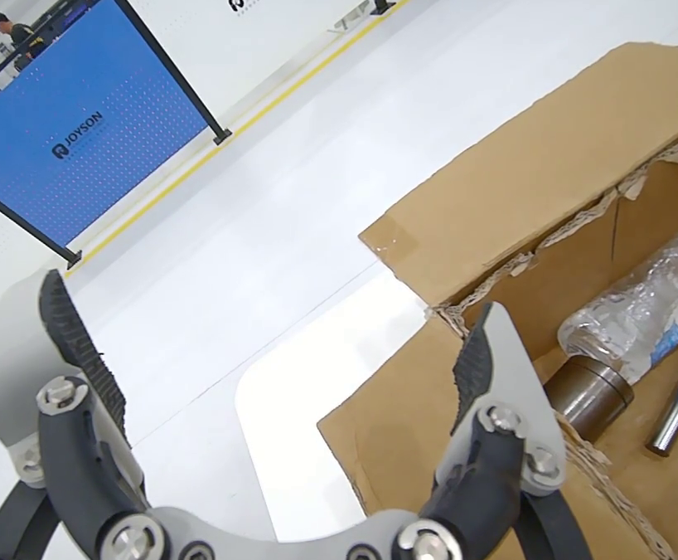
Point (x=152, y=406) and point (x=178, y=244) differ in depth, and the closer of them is point (x=152, y=406).
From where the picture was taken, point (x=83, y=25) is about 2.00 m away.
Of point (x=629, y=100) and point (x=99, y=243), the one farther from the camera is point (x=99, y=243).
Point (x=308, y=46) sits 2.74 m from the camera.
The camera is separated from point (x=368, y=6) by 2.80 m.
